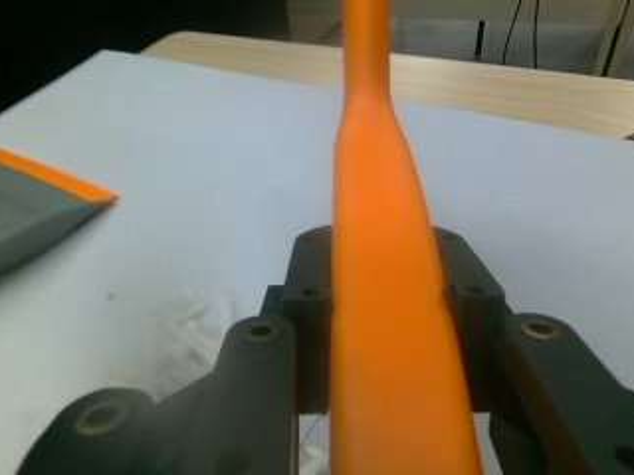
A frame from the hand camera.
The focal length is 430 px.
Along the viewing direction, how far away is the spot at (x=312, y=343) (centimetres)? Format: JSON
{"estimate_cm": 7.9}

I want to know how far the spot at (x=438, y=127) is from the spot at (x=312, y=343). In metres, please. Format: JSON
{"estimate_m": 0.239}

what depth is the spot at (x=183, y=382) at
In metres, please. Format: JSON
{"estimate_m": 0.198}

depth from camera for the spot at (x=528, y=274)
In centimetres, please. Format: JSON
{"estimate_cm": 19.7}

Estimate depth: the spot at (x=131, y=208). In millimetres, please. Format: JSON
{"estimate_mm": 294}

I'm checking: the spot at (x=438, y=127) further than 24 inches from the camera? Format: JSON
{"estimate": false}

